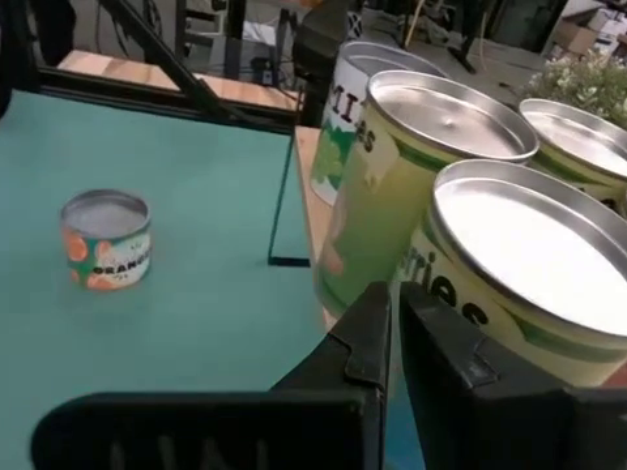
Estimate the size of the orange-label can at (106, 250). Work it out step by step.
Physical size ≈ 8.1 cm
Edges: (103, 188), (108, 288)
Size in pixels = √((108 - 103)² + (288 - 188)²) = 100 px
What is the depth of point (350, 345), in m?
0.071
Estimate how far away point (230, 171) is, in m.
0.504
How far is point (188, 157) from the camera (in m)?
0.501
